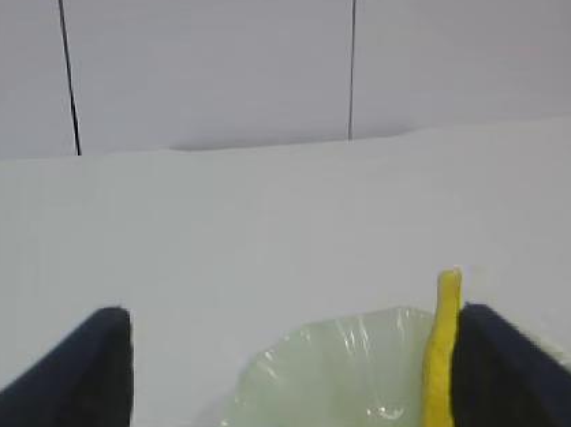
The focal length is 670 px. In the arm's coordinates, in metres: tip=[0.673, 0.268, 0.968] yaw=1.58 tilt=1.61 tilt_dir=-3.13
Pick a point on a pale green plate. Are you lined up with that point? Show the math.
Pale green plate: at (312, 419)
Spot straight below the gripper: below the picture
Offset right in the picture ≈ 0.023 m
Offset up in the picture ≈ 0.215 m
Picture right, in the arm's axes = (cos(yaw), sin(yaw)) = (cos(1.58), sin(1.58)) = (-0.009, 1.000)
Picture up, in the arm's axes = (-sin(yaw), cos(yaw)) = (-1.000, -0.009)
Move = offset right × picture right + offset up × picture up = 0.023 × (-0.009, 1.000) + 0.215 × (-1.000, -0.009) = (-0.215, 0.021) m
Target = tip + move = (0.673, 0.268) + (-0.215, 0.021) = (0.458, 0.289) m
Length of the move = √((-0.215)² + 0.021²) = 0.216 m
Lined up (within 0.02 m)? 0.216 ≥ 0.02, so no
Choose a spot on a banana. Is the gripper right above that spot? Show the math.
Banana: at (437, 411)
Spot straight below the gripper: below the picture
Offset right in the picture ≈ 0.092 m
Offset up in the picture ≈ 0.209 m
Picture right, in the arm's axes = (cos(yaw), sin(yaw)) = (cos(1.58), sin(1.58)) = (-0.009, 1.000)
Picture up, in the arm's axes = (-sin(yaw), cos(yaw)) = (-1.000, -0.009)
Move = offset right × picture right + offset up × picture up = 0.092 × (-0.009, 1.000) + 0.209 × (-1.000, -0.009) = (-0.210, 0.090) m
Target = tip + move = (0.673, 0.268) + (-0.210, 0.090) = (0.463, 0.358) m
Length of the move = √((-0.210)² + 0.090²) = 0.228 m
Lined up (within 0.02 m)? 0.228 ≥ 0.02, so no
